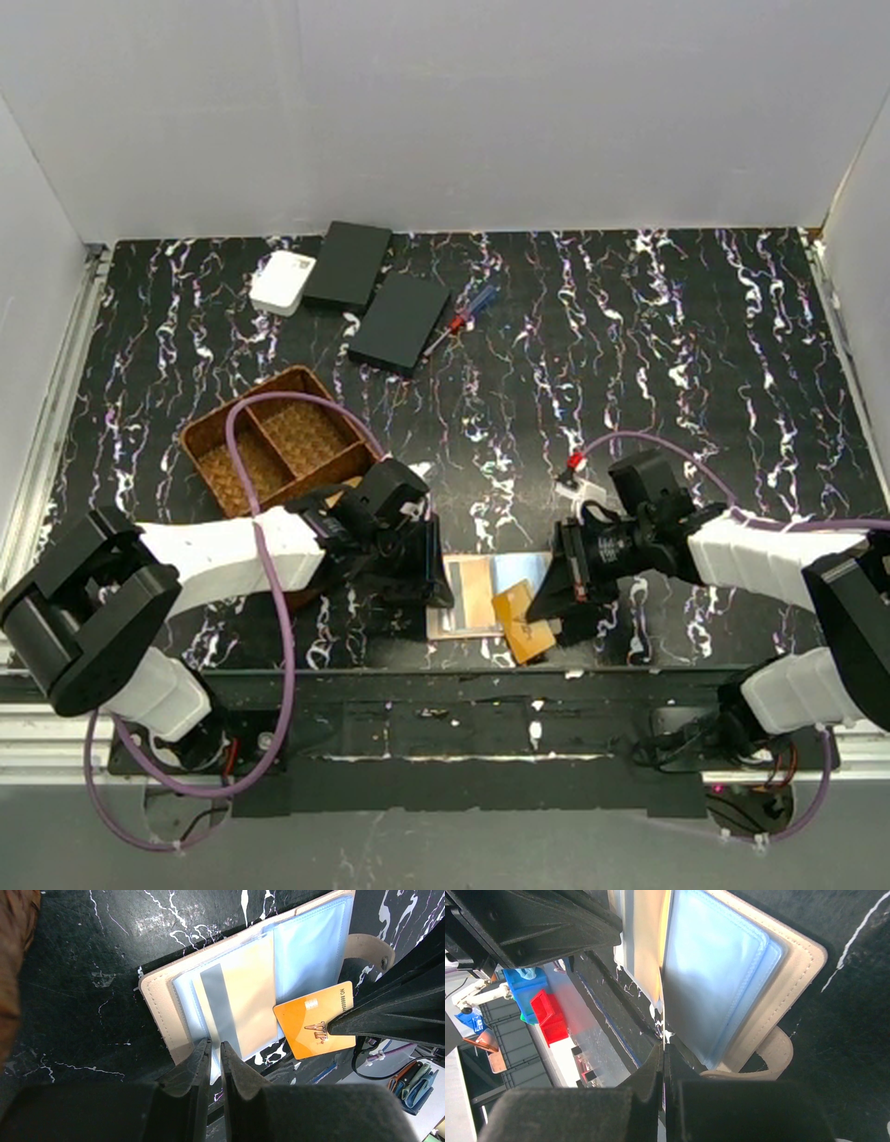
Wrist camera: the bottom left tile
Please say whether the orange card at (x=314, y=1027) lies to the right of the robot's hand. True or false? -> True
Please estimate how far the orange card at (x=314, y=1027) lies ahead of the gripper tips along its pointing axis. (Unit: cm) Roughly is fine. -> Approx. 3 cm
